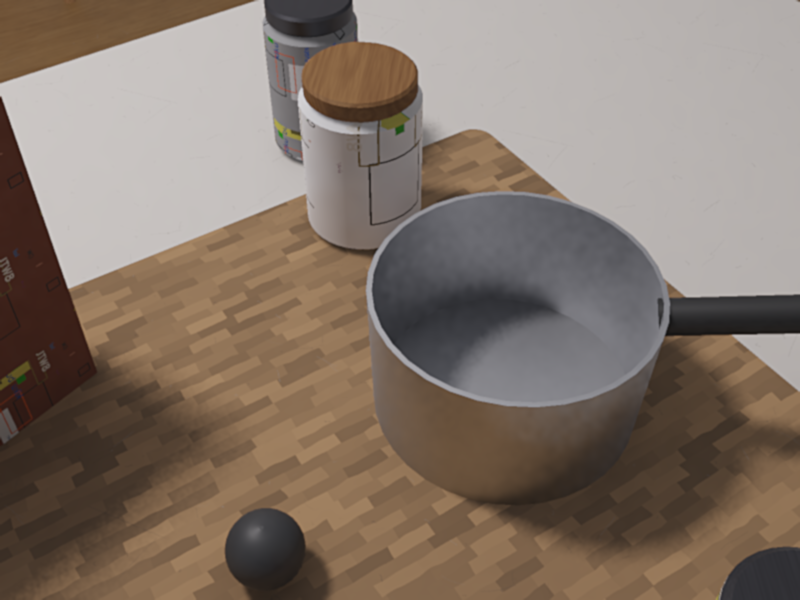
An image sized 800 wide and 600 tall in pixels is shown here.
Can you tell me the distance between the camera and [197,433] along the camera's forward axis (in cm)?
59.3

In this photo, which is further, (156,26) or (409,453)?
(156,26)

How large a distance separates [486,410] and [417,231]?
0.478ft

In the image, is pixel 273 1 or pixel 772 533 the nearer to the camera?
pixel 772 533

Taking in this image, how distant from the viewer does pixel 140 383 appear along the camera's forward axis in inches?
24.41

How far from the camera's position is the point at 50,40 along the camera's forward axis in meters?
2.061

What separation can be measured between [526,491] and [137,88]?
1.711ft

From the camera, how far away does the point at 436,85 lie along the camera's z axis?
85.7 cm

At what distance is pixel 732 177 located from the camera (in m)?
0.767

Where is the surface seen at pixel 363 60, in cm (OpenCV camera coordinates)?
(-2.5, -16.1, 65.1)

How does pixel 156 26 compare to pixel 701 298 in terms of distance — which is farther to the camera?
pixel 156 26

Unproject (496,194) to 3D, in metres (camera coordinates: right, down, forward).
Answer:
(0.060, -0.066, 0.604)

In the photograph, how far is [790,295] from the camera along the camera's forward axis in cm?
52.8

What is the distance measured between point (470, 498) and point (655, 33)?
552 mm

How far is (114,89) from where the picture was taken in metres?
0.852

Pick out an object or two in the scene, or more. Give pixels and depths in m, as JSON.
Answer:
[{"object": "ball", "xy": [265, 549], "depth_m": 0.493}]

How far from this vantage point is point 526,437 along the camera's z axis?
1.664 feet

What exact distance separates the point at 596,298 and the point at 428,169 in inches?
8.17
